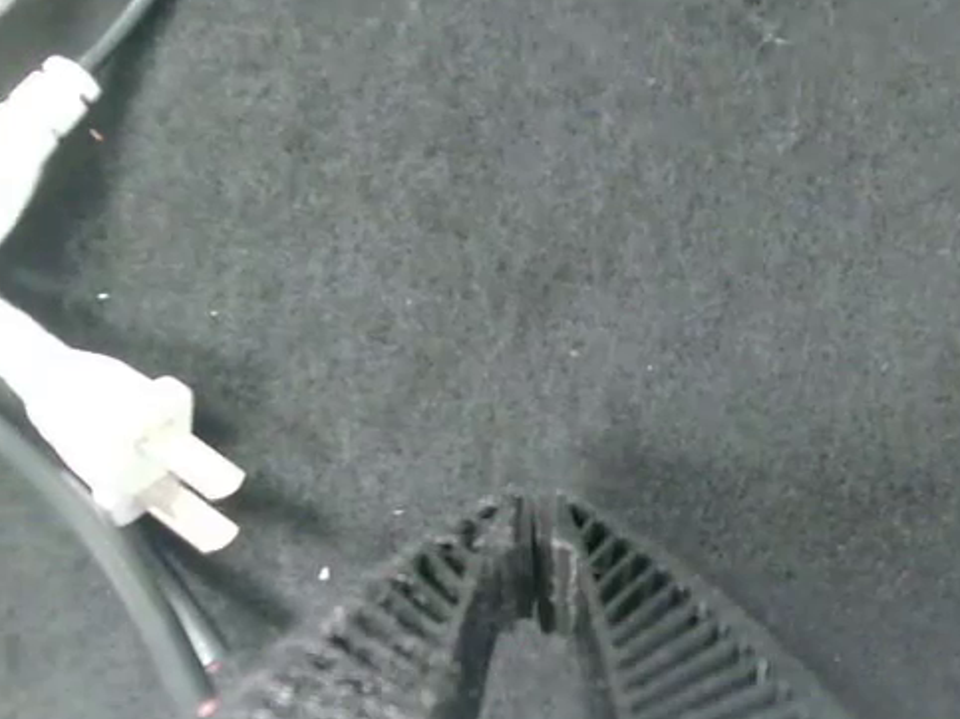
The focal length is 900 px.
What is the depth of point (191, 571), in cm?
13.8
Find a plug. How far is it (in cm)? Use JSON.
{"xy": [120, 424], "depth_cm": 13.1}
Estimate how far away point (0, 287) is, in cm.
14.2
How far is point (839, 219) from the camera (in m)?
0.130
